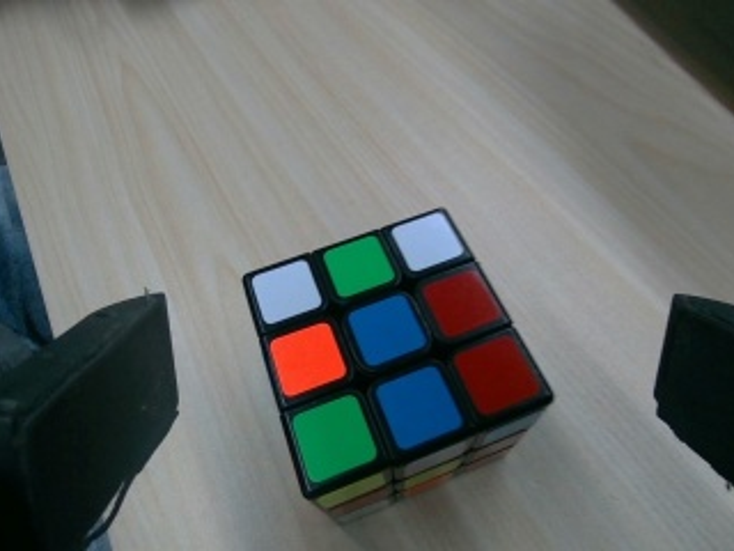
> What's the camera depth reading for the surface at (469, 396)? Give it in cm.
10.9
> I wonder if the surface at (668, 152) is further away from the camera than the surface at (645, 455). True or false?
true
> checking depth order, the surface at (308, 412) or the surface at (125, 278) nearer the camera?
surface at (308, 412)
> Which of the surface at (74, 249) or the surface at (283, 125) is the shorter distance from the camera?
surface at (74, 249)
> Measure how far the surface at (308, 412) and the surface at (469, 396) are from each other. Give it in cm.
3.5
